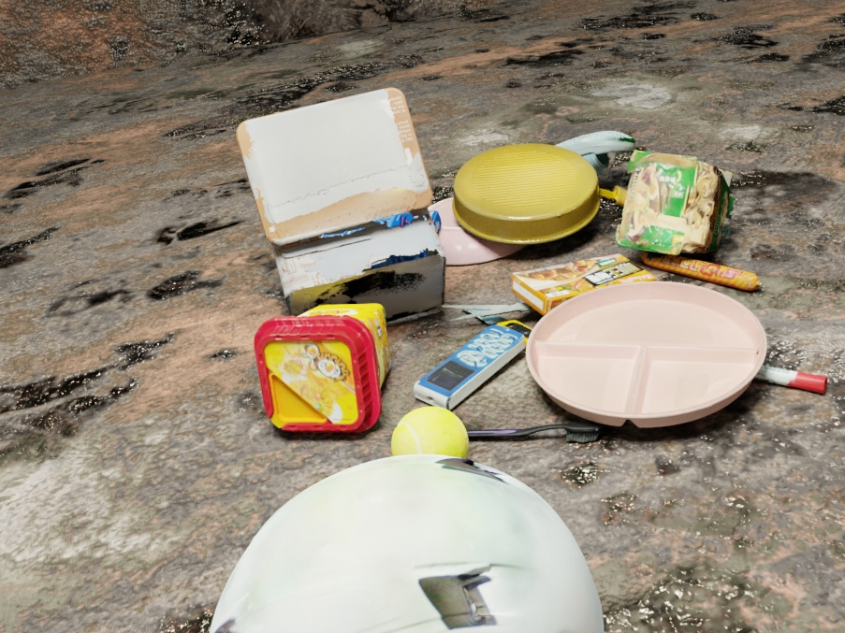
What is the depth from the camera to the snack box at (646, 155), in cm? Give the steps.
Edges: (628, 162), (732, 173)
Real span across the line of sight ≈ 14.7 cm
Span in pixels = √((732 − 628)² + (173 − 162)²) = 105 px
Focal length ≈ 860 px
Distance = focal length × real span / span in pixels = 860 × 14.7 / 105 = 120.4 cm
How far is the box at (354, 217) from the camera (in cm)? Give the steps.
Edges: (339, 98), (393, 319)
Real span across the line of sight ≈ 24.3 cm
Span in pixels = √((393 − 339)² + (319 − 98)²) = 228 px
Distance = focal length × real span / span in pixels = 860 × 24.3 / 228 = 91.7 cm
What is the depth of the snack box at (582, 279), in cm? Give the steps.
Edges: (516, 296), (647, 270)
Real span across the line of sight ≈ 15.2 cm
Span in pixels = √((647 − 516)² + (296 − 270)²) = 134 px
Distance = focal length × real span / span in pixels = 860 × 15.2 / 134 = 97.6 cm
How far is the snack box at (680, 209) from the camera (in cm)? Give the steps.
Edges: (624, 202), (732, 202)
Real span across the line of sight ≈ 13.3 cm
Span in pixels = 732 − 624 = 108 px
Distance = focal length × real span / span in pixels = 860 × 13.3 / 108 = 105.9 cm
